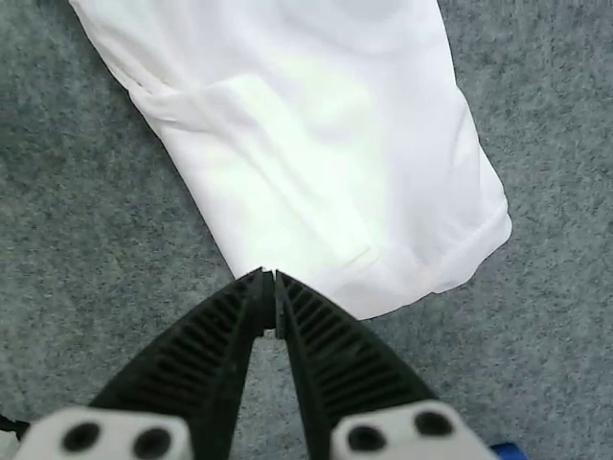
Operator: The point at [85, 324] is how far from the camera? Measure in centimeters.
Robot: 23.5 centimeters.
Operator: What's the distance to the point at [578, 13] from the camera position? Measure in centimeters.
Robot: 20.6 centimeters.
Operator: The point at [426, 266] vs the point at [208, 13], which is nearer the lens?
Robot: The point at [208, 13].
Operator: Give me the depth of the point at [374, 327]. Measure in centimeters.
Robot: 25.5 centimeters.
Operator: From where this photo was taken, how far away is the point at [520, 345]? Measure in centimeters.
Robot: 27.1 centimeters.
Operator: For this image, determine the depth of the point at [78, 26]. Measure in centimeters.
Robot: 18.6 centimeters.
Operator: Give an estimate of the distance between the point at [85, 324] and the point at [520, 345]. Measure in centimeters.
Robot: 25.5 centimeters.
